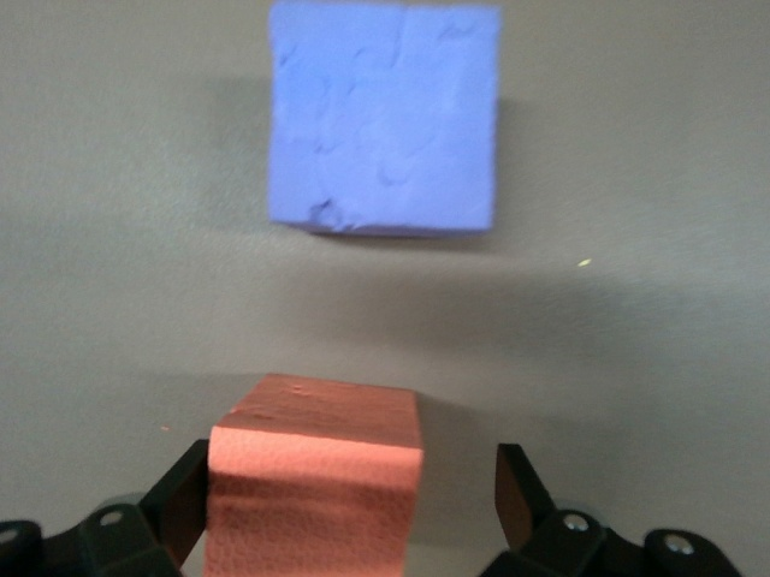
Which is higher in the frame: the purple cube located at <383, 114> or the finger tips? The purple cube located at <383, 114>.
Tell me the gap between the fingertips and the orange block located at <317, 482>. 3.7 cm.
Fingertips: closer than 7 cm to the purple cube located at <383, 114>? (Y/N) N.
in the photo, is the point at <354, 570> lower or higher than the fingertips Lower.
